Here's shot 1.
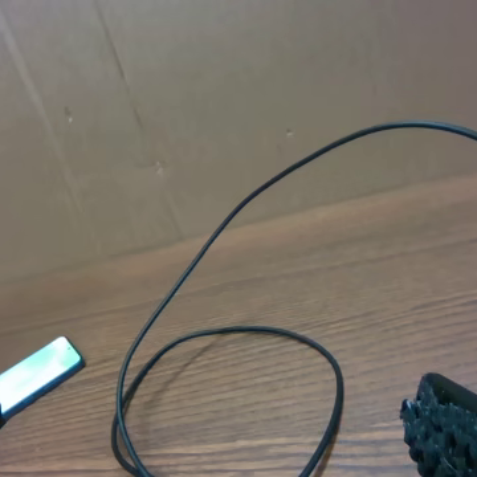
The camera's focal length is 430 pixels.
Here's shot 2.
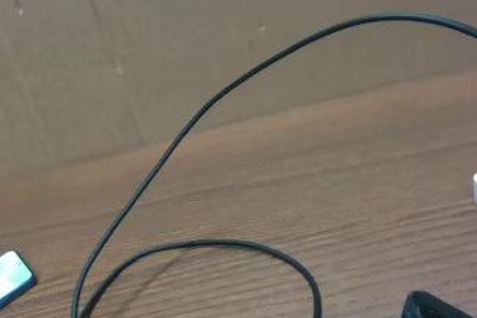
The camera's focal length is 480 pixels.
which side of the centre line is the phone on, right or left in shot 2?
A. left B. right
A
